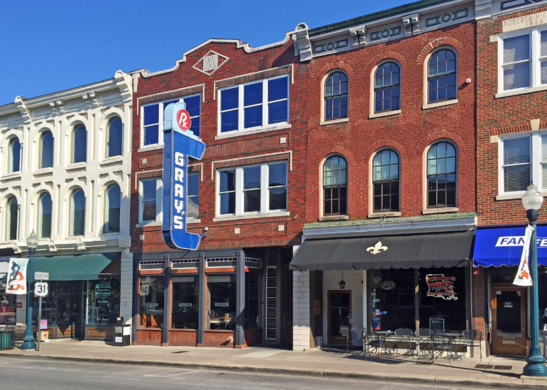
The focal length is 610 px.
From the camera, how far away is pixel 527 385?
13922 mm

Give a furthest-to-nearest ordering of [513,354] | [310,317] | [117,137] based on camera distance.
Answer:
[117,137]
[310,317]
[513,354]

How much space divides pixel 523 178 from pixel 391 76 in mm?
5661

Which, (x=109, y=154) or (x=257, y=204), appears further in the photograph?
(x=109, y=154)

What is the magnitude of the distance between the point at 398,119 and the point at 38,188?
18431 millimetres

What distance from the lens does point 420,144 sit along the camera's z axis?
65.9 feet

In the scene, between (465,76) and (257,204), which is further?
(257,204)

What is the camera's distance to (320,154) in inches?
868

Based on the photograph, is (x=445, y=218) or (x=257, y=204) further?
(x=257, y=204)

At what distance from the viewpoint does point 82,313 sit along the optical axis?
93.2ft

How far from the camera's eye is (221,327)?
2373 centimetres

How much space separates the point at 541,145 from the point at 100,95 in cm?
1916

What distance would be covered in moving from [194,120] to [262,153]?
373cm

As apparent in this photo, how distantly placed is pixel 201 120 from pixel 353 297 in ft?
30.8

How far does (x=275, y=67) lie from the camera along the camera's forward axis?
925 inches

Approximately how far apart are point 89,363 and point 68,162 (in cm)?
1181

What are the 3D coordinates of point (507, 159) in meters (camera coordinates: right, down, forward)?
(7.13, -1.07, 18.66)

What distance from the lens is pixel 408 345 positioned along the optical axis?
1939 cm

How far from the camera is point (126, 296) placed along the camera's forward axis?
26109 mm

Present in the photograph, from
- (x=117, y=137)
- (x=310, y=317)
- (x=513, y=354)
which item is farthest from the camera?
(x=117, y=137)

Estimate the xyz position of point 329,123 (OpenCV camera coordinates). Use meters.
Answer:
(2.01, -2.58, 21.97)

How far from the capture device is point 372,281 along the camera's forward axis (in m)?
21.0

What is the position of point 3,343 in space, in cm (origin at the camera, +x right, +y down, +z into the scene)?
(-1079, 596, 2450)
